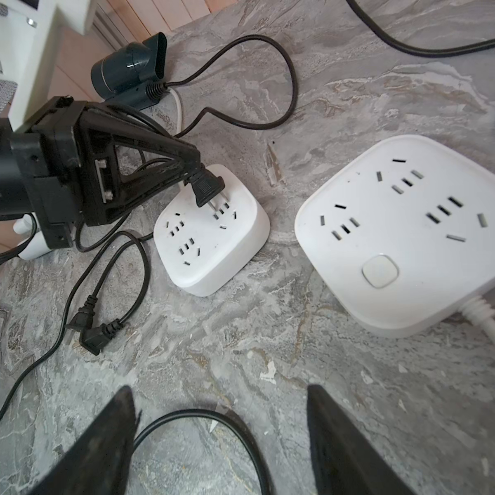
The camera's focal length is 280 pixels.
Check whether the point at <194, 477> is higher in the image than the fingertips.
No.
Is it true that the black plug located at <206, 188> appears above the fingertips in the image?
Yes.
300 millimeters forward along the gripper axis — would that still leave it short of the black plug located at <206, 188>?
no
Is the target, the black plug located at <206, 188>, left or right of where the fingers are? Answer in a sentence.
With respect to the fingers, the black plug located at <206, 188> is located on the left.
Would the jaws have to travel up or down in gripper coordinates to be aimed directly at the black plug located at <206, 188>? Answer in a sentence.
To aim directly at the black plug located at <206, 188>, the end effector must shift, in its own frame, up.
